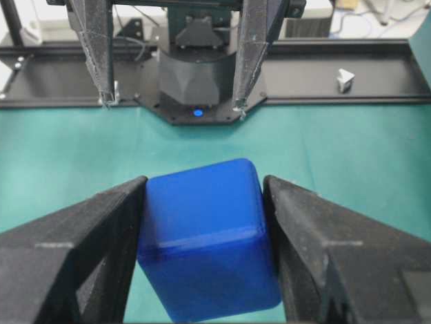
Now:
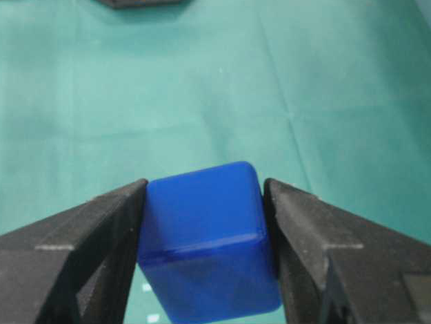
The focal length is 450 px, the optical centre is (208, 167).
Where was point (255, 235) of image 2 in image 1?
moved
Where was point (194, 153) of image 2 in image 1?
hidden
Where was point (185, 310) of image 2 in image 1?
moved
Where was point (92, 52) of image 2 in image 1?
[148, 160]
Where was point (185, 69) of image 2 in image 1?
hidden
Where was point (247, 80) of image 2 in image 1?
hidden
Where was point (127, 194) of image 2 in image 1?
on the gripper
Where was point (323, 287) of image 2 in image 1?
on the gripper
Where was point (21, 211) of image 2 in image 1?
hidden
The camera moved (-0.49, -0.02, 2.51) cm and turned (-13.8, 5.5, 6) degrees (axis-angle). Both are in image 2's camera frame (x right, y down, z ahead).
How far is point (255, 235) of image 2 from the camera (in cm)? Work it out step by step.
In image 1: it moved, so can't triangulate
Depth ~ 12.3 cm
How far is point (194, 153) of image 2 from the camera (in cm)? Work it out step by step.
In image 1: hidden, so can't triangulate
Depth ~ 45.3 cm
